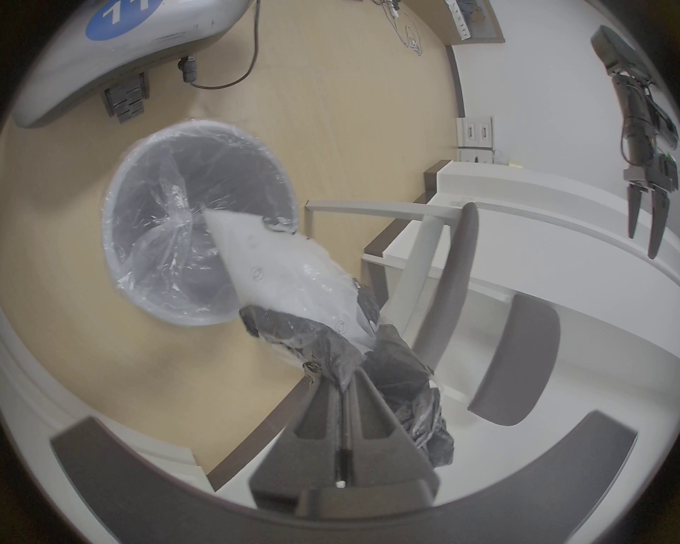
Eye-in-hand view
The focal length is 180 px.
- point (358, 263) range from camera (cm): 79.8
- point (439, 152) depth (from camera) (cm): 129.8
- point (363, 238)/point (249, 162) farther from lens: point (363, 238)
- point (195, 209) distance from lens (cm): 21.4
